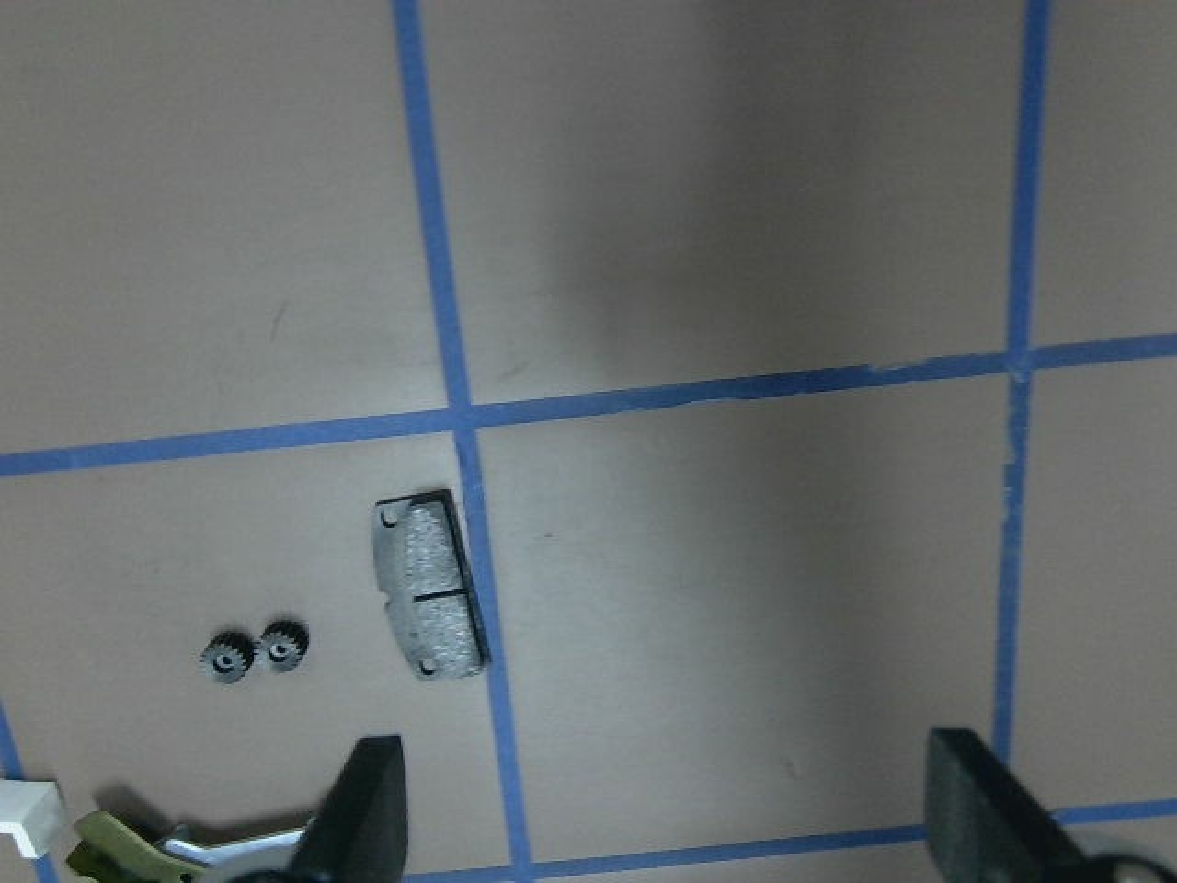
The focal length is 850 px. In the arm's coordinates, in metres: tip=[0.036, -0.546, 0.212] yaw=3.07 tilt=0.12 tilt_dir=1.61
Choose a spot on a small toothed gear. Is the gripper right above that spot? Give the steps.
Small toothed gear: at (284, 642)
Going straight down, the gripper lands at: (617, 459)
Offset right in the image ≈ -0.153 m
Offset up in the image ≈ -0.081 m
Image right, in the arm's axes = (cos(yaw), sin(yaw)) = (cos(3.07), sin(3.07)) = (-0.997, 0.072)
Image up, in the arm's axes = (-sin(yaw), cos(yaw)) = (-0.072, -0.997)
Move = offset right × image right + offset up × image up = -0.153 × (-0.997, 0.072) + (-0.081) × (-0.072, -0.997) = (0.158, 0.070) m
Target = tip + move = (0.036, -0.546) + (0.158, 0.070) = (0.194, -0.476) m
Distance to move = √(0.158² + 0.070²) = 0.173 m
Lined up (within 0.02 m)? 0.173 ≥ 0.02, so no
